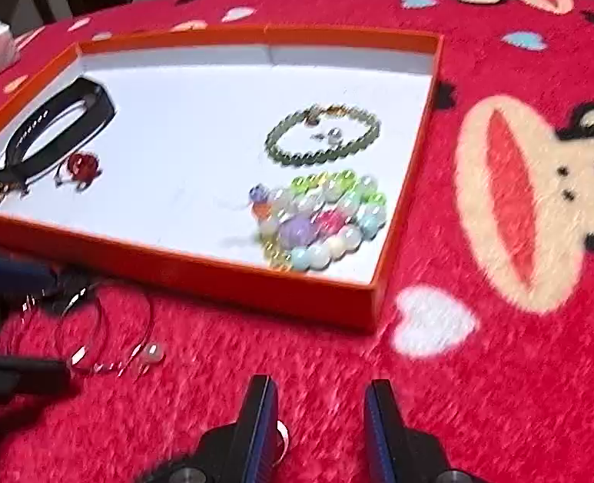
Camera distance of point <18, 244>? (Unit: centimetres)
22.1 cm

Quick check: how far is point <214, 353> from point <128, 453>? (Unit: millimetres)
50 mm

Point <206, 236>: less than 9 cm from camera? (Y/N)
N

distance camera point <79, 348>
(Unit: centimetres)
18.2 cm

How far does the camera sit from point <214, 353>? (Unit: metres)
0.173 m

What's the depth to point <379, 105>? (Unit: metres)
0.259 m

